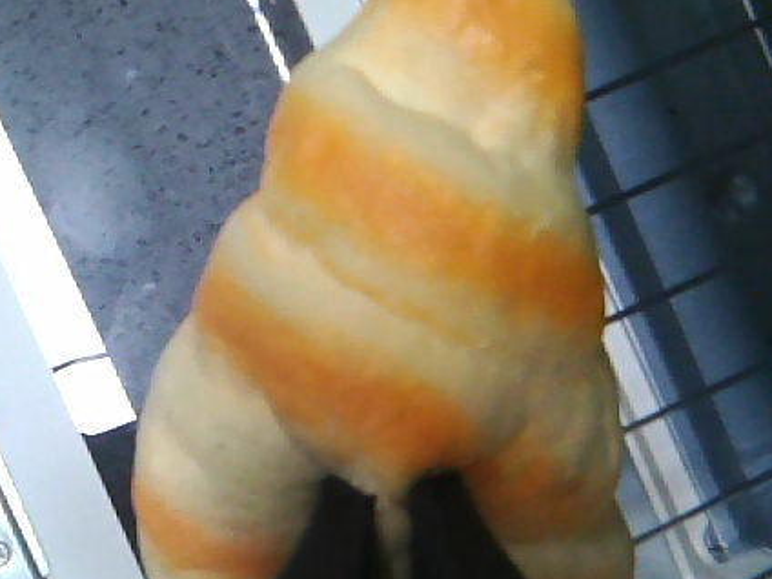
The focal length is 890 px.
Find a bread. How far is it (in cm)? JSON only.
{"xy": [396, 321], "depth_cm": 10.5}
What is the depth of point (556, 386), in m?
0.12
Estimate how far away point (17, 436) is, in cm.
20.6
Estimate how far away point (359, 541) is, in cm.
9.4
